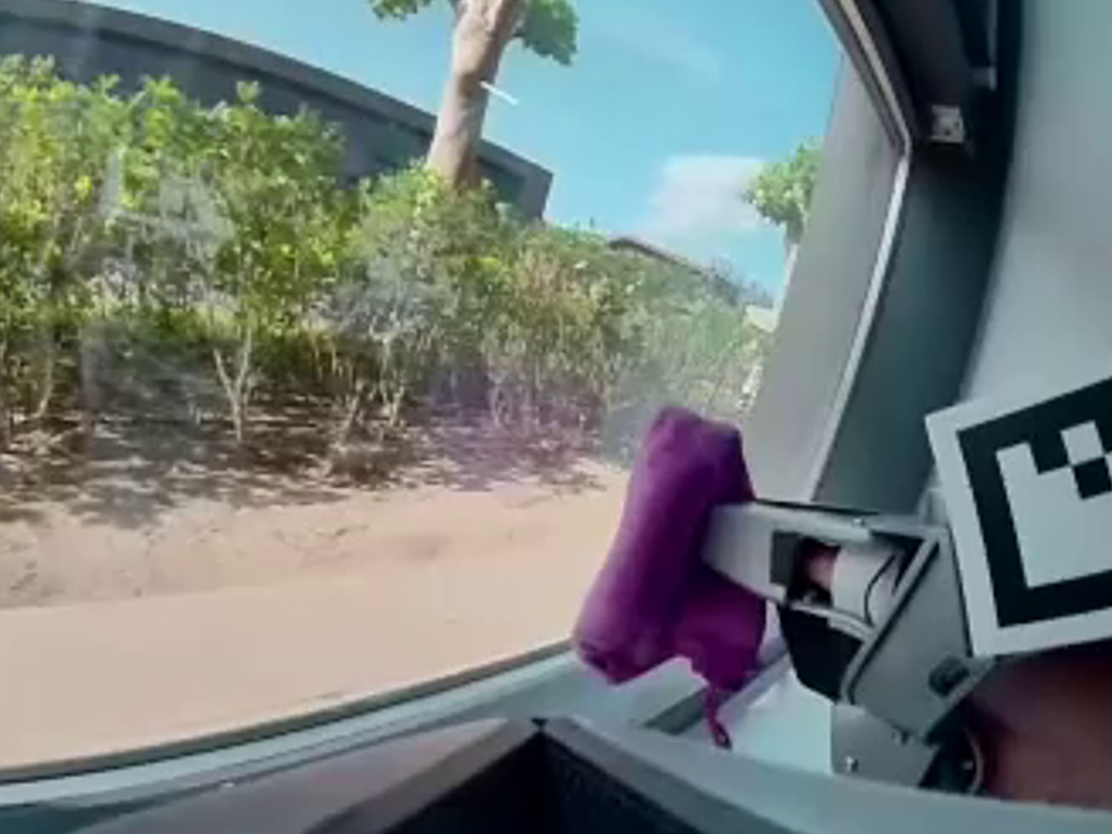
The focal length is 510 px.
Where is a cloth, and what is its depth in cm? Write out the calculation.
Location: (662, 554)
Edges: (659, 664), (741, 434)
Apparent size = √((741 − 659)² + (664 − 434)²) = 244 px
Real size ≈ 10.9 cm
Distance from the camera = focal length × real size / apparent size = 510 × 10.9 / 244 = 22.8 cm
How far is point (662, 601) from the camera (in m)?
0.216
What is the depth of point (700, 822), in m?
0.065
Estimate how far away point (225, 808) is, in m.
0.064
